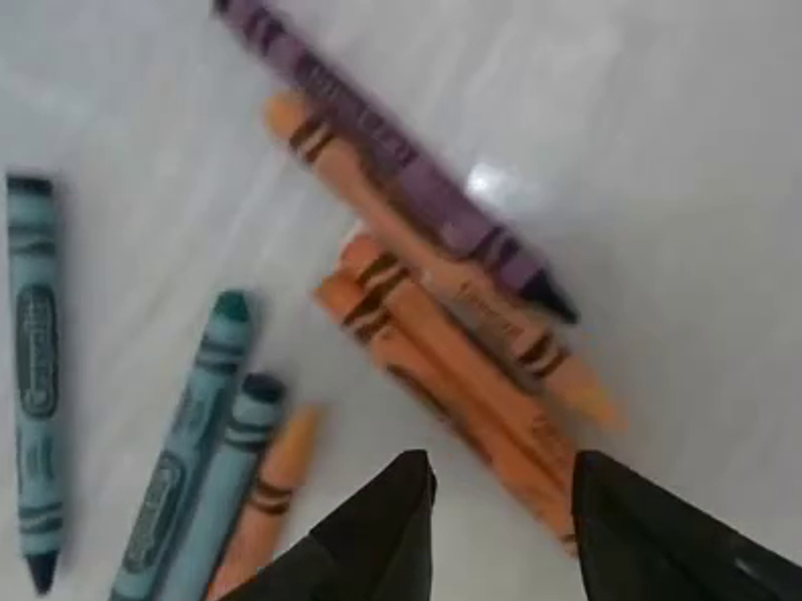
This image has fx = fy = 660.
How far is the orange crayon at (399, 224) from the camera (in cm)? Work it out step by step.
Real span ≈ 8.9 cm
Endpoints: (267, 102), (615, 424)
Span in the image = sqrt((615 - 267)^2 + (424 - 102)^2) = 474 px
Depth = focal length * real span / span in the image = 660 * 8.9 / 474 = 12.4 cm
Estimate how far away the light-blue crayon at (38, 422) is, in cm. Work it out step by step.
Real span ≈ 8.9 cm
Endpoints: (31, 176), (43, 593)
Span in the image = sqrt((43 - 31)^2 + (593 - 176)^2) = 417 px
Depth = focal length * real span / span in the image = 660 * 8.9 / 417 = 14.1 cm
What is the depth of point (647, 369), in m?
0.12
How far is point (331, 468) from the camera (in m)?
0.13
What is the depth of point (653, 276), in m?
0.12
